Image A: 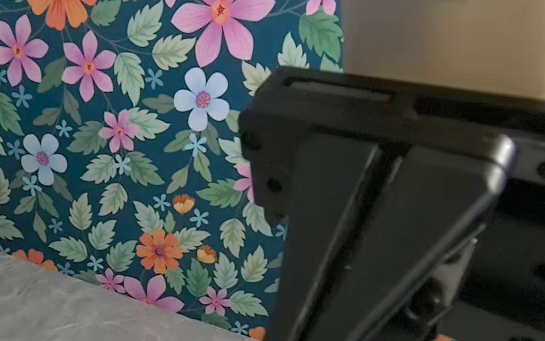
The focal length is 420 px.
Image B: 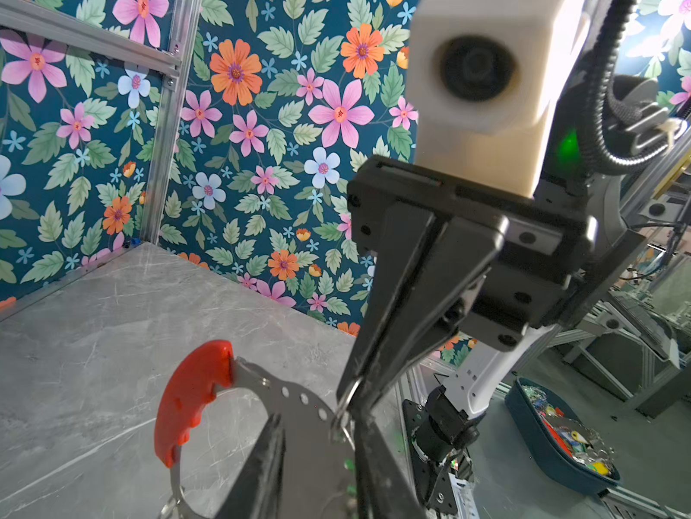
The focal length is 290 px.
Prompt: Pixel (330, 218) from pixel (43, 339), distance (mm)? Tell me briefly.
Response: Roughly 580 millimeters.

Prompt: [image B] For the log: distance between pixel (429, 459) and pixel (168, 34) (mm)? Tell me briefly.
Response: Close to 935 millimeters.

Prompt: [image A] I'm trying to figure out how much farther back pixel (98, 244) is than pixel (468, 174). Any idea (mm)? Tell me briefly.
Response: By about 632 millimeters.

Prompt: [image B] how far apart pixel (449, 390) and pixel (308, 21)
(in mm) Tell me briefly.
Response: 723 millimeters or so.

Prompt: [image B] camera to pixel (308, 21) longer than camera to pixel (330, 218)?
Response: No

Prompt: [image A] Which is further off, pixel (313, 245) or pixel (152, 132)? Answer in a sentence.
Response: Pixel (152, 132) is further.

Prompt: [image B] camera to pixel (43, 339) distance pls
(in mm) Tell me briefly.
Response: Roughly 405 millimeters from the viewpoint.

